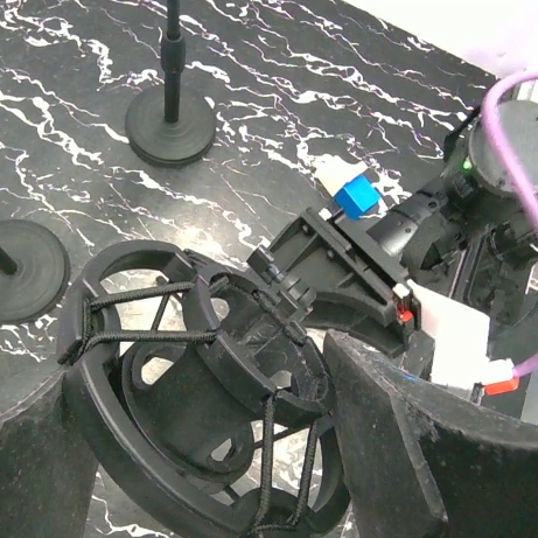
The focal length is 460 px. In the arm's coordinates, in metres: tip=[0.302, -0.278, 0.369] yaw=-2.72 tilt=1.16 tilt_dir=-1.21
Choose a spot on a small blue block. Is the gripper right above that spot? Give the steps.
Small blue block: at (357, 195)
Spot straight below the gripper: (177, 393)
Gap right in the picture ≈ 0.203 m
Gap up in the picture ≈ 0.227 m
Picture right, in the arm's axes = (cos(yaw), sin(yaw)) = (cos(-2.72), sin(-2.72)) = (-0.912, -0.409)
Picture up, in the arm's axes = (-sin(yaw), cos(yaw)) = (0.409, -0.912)
Move = gap right · picture right + gap up · picture up = 0.203 · (-0.912, -0.409) + 0.227 · (0.409, -0.912) = (-0.092, -0.290) m
Goal = tip + move = (0.302, -0.278) + (-0.092, -0.290) = (0.210, -0.568) m
Length of the move = √((-0.092)² + (-0.290)²) = 0.304 m
Lined up (within 0.02 m)? 0.304 ≥ 0.02, so no
